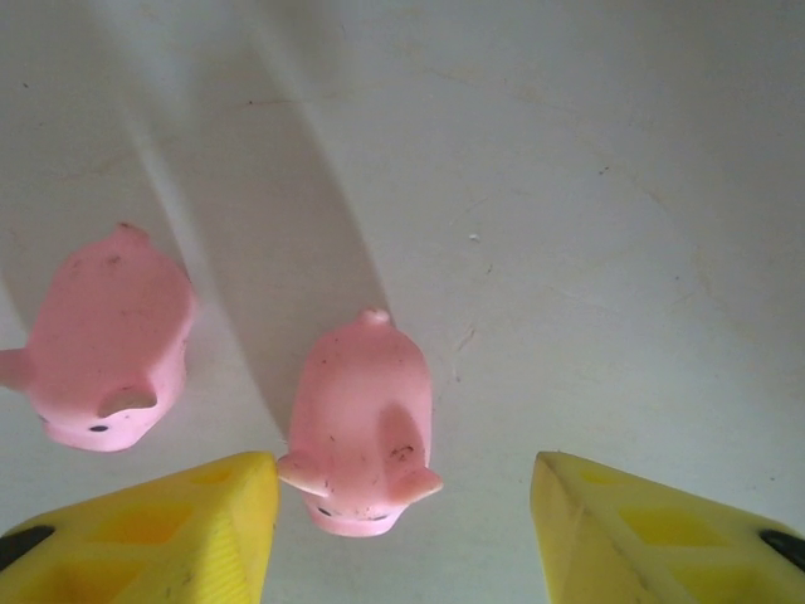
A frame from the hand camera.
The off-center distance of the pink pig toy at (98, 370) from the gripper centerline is 61 mm to the left.
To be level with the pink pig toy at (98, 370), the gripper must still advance 11 mm.
